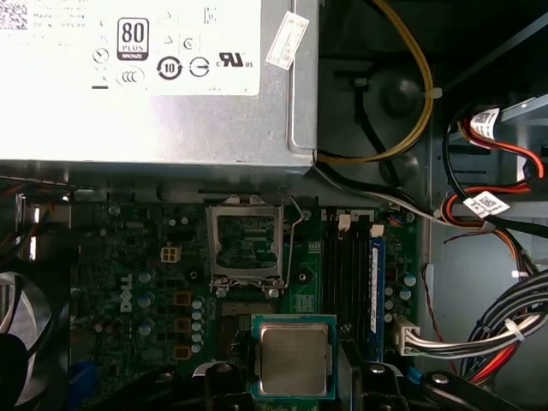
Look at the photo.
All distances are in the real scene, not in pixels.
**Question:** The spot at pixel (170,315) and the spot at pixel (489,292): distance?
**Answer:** About 9.2 in.

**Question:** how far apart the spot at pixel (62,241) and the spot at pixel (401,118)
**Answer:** About 9.5 in.

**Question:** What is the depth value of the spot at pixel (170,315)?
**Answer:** About 9.2 in.

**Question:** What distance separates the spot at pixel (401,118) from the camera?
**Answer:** About 9.8 in.

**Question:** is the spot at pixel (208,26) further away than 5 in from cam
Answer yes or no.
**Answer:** No.

